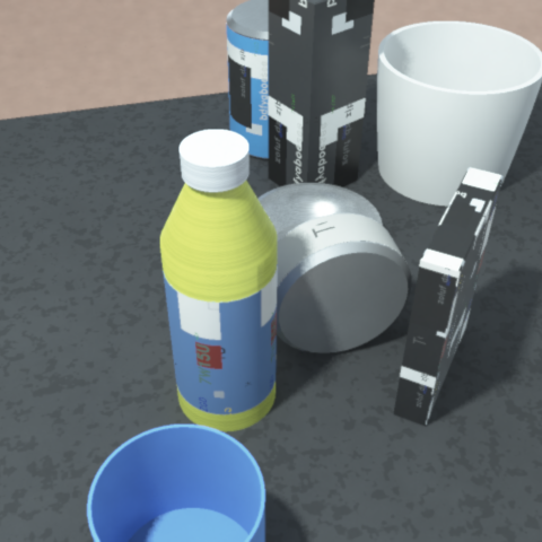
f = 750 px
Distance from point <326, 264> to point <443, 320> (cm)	7.2 centimeters
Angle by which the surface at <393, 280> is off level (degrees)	90°
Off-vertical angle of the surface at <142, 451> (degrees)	0°
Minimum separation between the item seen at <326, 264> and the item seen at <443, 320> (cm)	1.4 centimeters
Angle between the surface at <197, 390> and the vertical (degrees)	0°
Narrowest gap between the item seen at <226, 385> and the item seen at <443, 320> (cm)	6.7 centimeters
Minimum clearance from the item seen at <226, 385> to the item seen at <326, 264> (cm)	0.5 centimeters
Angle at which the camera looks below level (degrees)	41°
